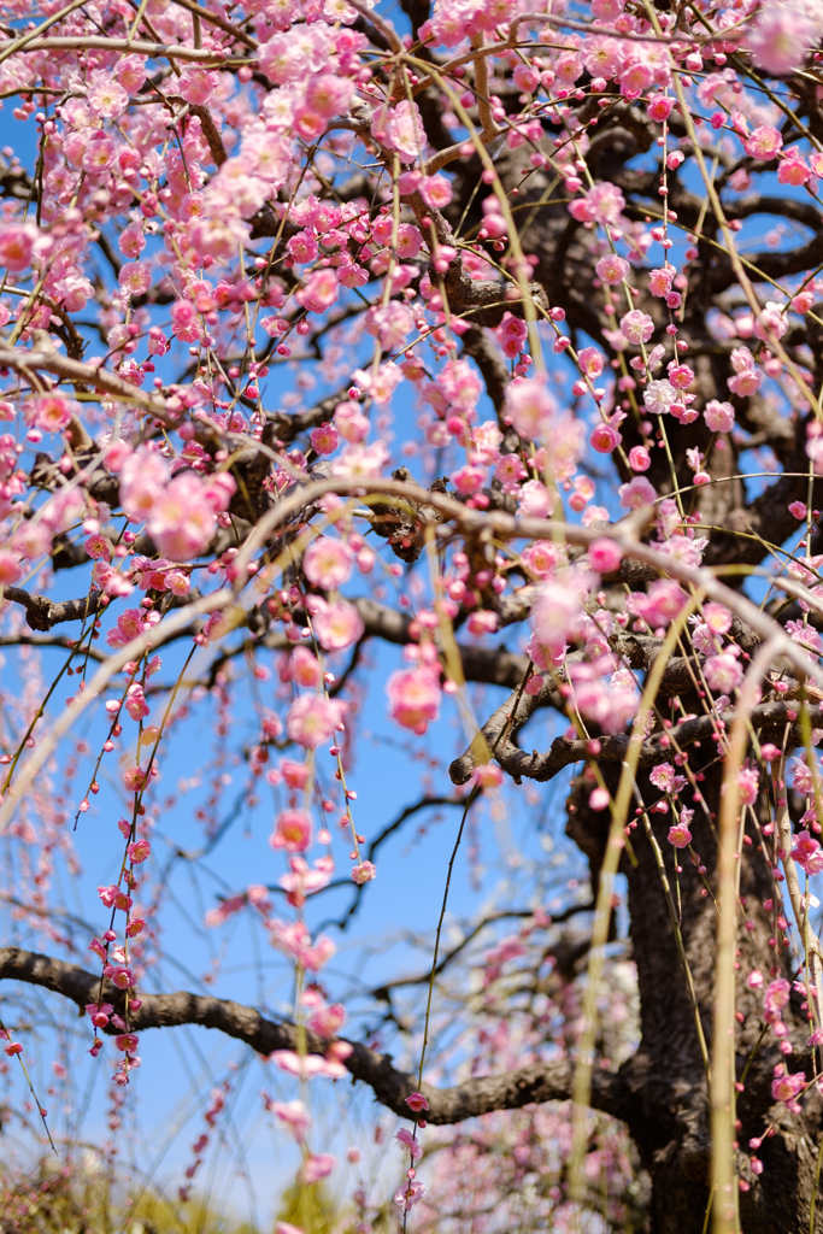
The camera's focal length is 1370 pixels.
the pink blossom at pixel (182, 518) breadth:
2.6 centimetres
